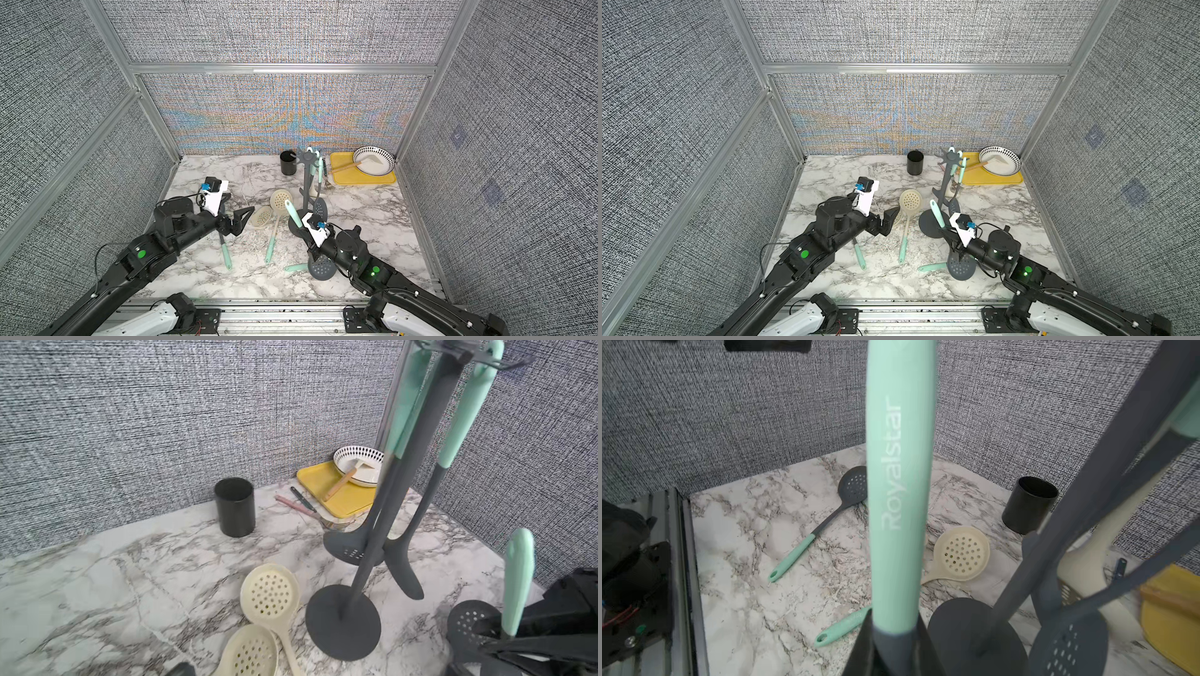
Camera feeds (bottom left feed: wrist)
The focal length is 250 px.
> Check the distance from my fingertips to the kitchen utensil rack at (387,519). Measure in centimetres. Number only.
23.2
